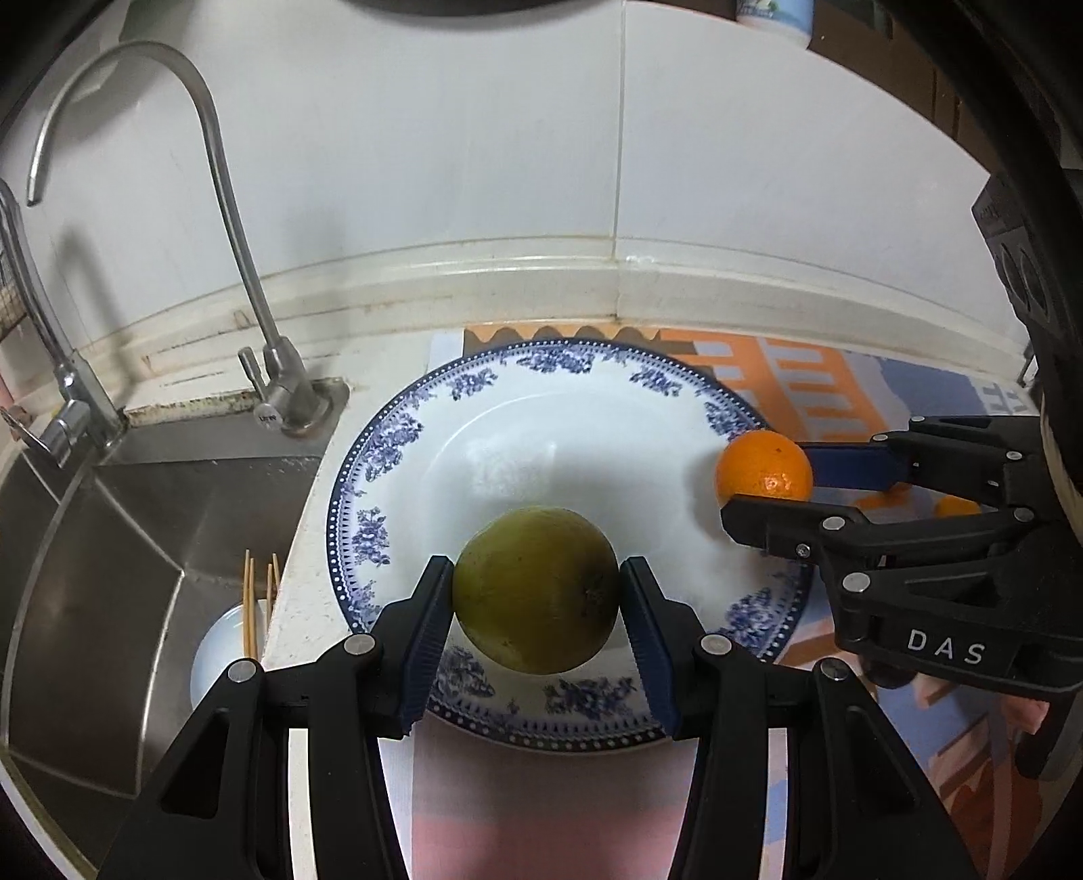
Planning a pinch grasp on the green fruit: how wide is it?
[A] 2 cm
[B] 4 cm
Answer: B
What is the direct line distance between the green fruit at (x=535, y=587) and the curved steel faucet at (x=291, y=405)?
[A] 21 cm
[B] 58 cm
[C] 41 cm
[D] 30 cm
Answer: A
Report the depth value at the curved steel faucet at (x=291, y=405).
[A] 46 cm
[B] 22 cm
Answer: B
